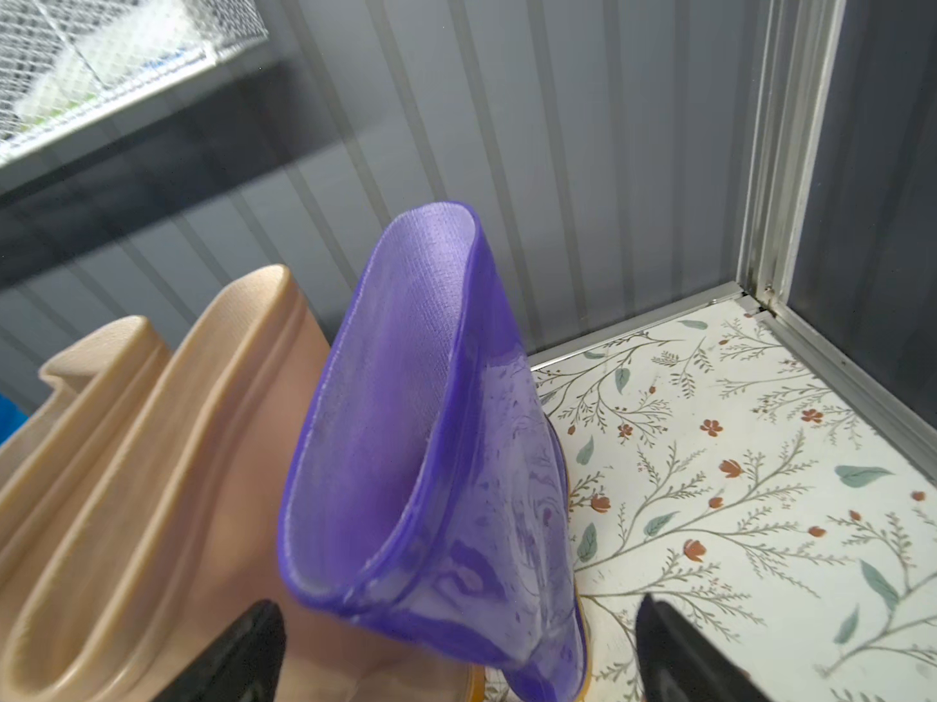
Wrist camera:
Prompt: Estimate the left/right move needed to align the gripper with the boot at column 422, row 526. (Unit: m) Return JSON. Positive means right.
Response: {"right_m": -0.010}

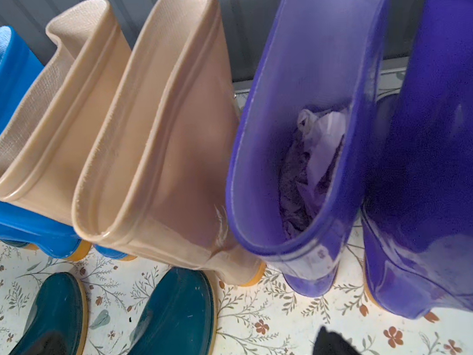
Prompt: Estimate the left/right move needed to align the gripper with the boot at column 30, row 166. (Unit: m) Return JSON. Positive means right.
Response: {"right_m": -0.102}

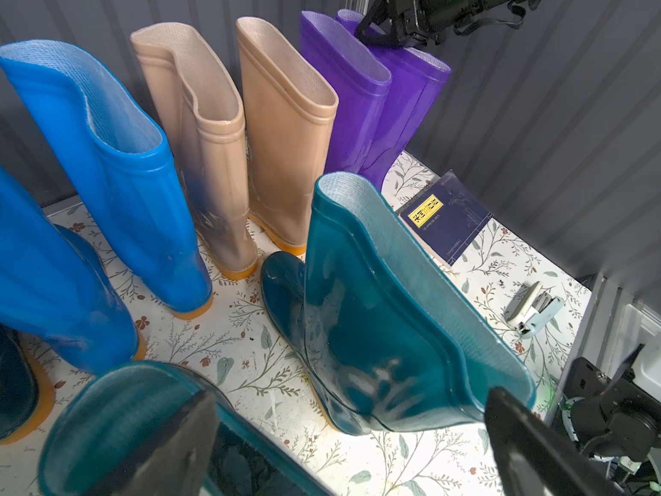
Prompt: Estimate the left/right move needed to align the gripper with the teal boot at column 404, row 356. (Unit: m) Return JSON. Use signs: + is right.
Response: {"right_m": 0.035}

